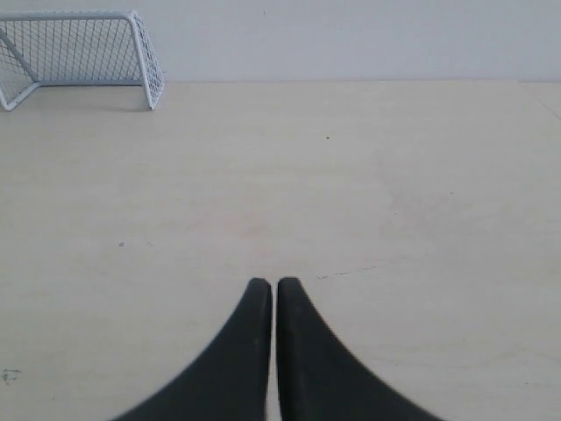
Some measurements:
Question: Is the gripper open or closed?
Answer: Almost fully closed

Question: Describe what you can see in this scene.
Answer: A wide, pale beige surface with a few dark marks and scratches fills most of the view. A goal with a white frame and a net stands at the far left, partly cut off by the edge of the photo, in front of a plain light background. Two dark gripper fingers reach in from the bottom.

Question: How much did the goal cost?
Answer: I can't tell the goal's price from the photo.

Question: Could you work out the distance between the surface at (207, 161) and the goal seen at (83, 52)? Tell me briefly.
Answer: The 3D distance between the surface at (207, 161) and the goal seen at (83, 52) comes to 28.0 cm.

